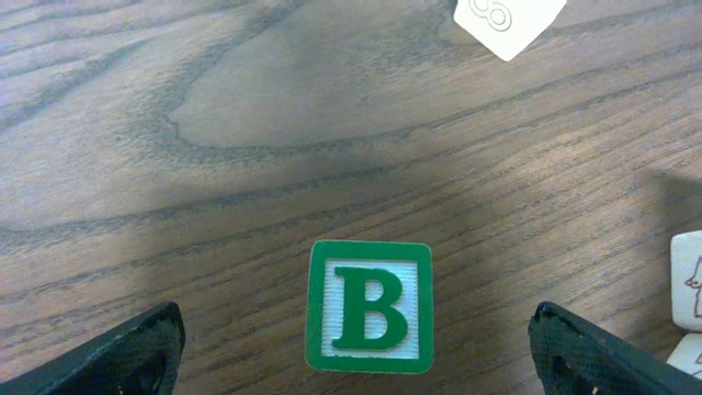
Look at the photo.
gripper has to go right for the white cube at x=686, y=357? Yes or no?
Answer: yes
